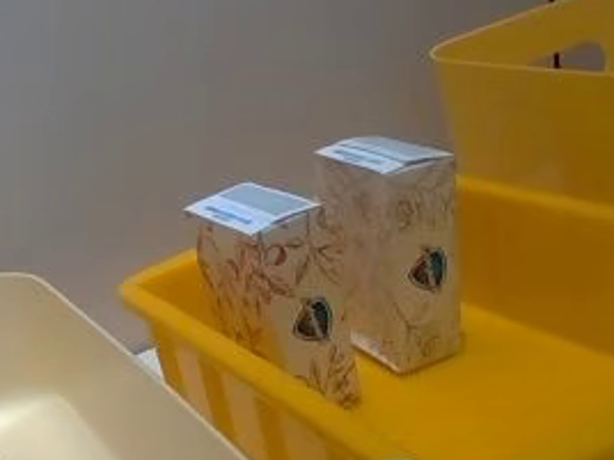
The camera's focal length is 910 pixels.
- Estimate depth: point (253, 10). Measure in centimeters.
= 51.5
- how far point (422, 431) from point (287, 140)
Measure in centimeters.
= 21.6
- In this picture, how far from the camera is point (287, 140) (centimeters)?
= 54.5
